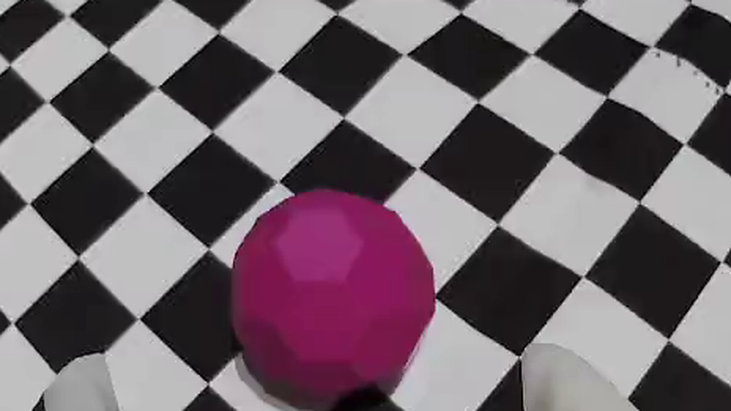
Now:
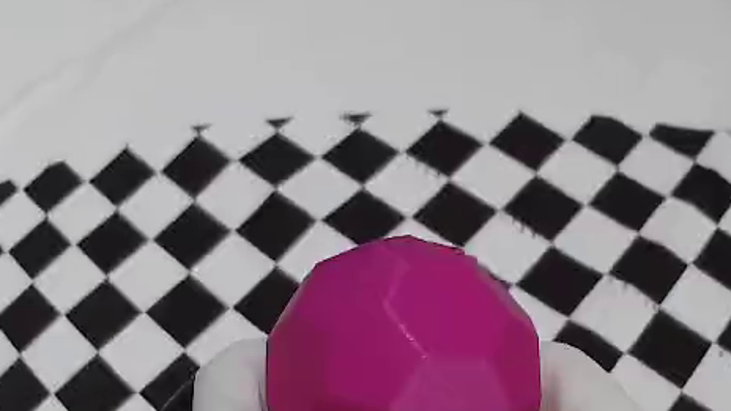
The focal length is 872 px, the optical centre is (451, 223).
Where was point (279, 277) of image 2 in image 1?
[228, 51]
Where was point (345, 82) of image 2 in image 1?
out of view
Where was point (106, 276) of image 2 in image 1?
[10, 65]
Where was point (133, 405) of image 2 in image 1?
[23, 221]
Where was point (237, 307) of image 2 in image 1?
[164, 88]
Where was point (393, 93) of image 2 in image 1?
out of view
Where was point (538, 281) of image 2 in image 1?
[563, 50]
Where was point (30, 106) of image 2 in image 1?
out of view
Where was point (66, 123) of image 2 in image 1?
out of view
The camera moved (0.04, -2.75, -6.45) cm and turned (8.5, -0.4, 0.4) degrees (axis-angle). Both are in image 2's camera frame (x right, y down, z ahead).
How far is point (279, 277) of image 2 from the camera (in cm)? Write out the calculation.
Match in image 1: (228, 51)
Lens distortion: too large to triangulate
Depth ≈ 25.7 cm
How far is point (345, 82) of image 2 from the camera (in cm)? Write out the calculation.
Match in image 1: out of view, so can't triangulate
Depth ≈ 30.8 cm
